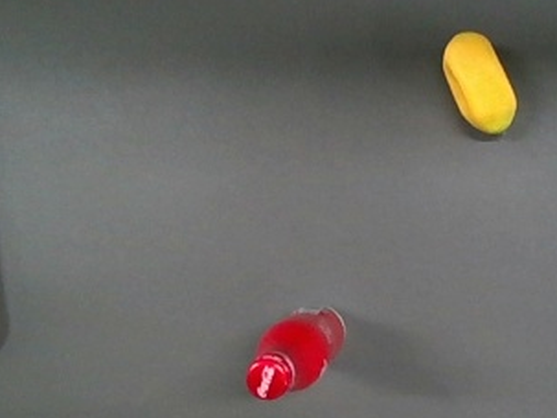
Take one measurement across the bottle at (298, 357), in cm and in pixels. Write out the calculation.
Physical size ≈ 5.3 cm
Endpoints: (265, 332), (322, 375)
Size in pixels = √((322 - 265)² + (375 - 332)²) = 71 px
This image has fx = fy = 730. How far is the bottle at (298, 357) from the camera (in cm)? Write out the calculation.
Depth = focal length × physical size / size in pixels = 730 × 5.3 / 71 = 54.5 cm
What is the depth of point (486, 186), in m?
0.63
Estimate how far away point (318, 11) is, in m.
0.64
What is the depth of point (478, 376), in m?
0.64
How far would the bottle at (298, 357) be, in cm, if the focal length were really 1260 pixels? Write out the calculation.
Depth = focal length × physical size / size in pixels = 1260 × 5.3 / 71 = 94.1 cm
